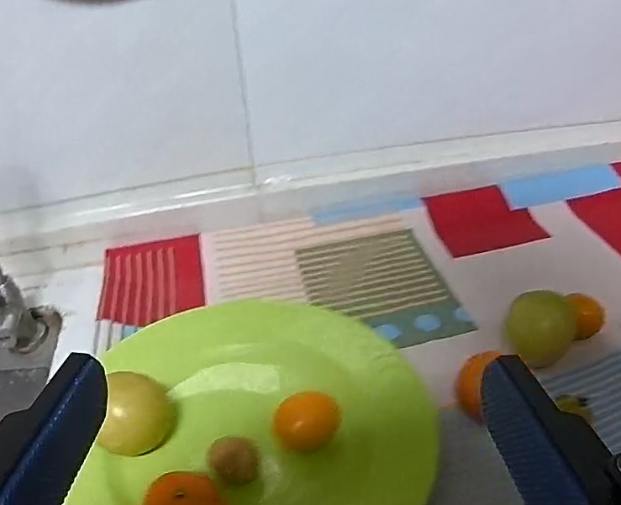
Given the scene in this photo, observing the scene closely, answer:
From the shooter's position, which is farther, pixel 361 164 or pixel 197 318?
pixel 361 164

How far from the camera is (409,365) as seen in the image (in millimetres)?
306

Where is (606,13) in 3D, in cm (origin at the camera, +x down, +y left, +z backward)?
(-24.8, -32.0, -44.3)

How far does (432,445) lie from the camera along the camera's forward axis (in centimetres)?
25.7

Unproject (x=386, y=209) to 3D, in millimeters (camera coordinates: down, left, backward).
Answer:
(-40, -71, -478)

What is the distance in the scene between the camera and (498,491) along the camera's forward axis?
24.6 cm

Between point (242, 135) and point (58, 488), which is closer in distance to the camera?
point (58, 488)

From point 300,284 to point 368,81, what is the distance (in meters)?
0.188

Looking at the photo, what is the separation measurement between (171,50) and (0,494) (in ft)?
1.266

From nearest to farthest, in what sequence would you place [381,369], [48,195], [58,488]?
[58,488] → [381,369] → [48,195]

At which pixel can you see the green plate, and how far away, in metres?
(382, 487), 0.244 metres

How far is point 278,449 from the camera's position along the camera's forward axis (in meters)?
0.279

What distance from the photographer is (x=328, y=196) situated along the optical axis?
1.557 feet

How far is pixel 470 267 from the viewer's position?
0.415m

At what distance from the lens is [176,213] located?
45.1 centimetres

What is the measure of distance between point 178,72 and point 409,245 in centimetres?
24.5

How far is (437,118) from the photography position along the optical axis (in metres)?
0.473

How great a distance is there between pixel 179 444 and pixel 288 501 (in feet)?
0.247
